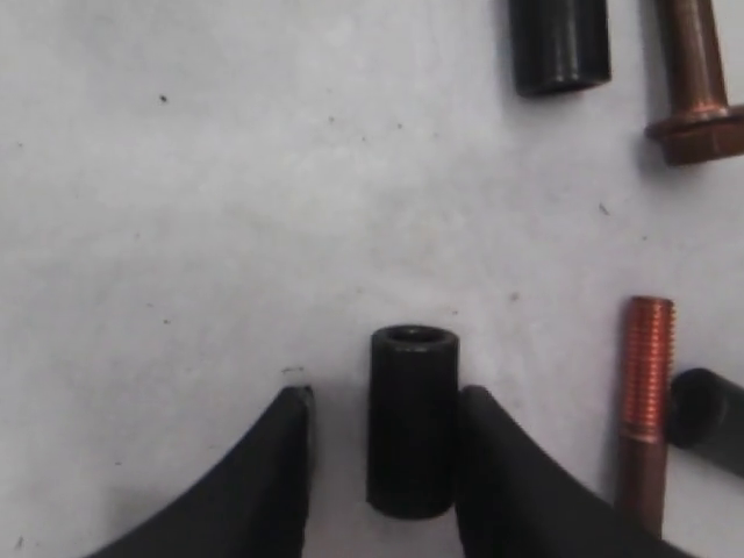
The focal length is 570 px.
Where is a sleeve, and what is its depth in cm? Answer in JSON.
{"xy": [410, 466], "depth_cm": 10.3}
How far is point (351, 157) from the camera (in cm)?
12.0
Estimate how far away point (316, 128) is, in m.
0.12
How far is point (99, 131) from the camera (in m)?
0.11
